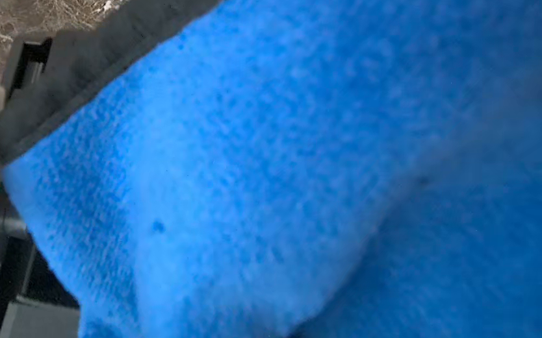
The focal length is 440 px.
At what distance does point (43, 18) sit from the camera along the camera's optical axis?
1.363 ft

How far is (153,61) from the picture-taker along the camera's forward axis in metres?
0.066

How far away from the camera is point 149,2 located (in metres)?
0.065

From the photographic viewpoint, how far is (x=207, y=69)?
0.063m

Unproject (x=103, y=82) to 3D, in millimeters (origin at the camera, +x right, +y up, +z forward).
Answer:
(-29, 14, 70)

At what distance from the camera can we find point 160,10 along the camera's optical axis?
6.4cm

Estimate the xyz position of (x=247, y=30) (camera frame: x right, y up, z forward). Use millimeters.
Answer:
(-3, 18, 60)

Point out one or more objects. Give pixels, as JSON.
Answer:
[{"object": "cloth", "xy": [412, 176]}]

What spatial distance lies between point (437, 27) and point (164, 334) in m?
0.060

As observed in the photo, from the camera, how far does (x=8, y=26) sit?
1.384 feet

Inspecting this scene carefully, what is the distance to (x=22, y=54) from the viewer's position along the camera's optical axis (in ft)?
0.472

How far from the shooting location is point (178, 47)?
0.064m
